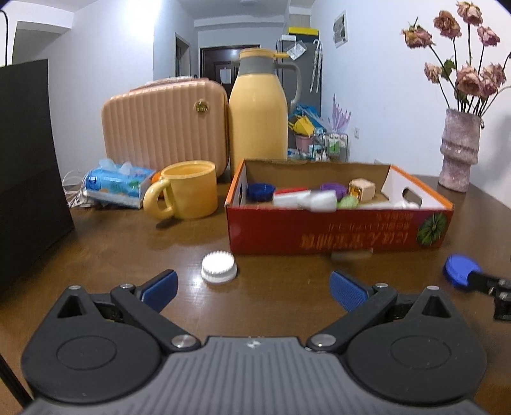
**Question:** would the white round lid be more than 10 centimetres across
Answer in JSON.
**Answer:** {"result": false}

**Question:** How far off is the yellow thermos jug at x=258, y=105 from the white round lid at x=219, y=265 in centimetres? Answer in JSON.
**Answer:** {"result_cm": 36.0}

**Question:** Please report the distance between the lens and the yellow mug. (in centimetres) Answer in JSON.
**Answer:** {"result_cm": 36.4}

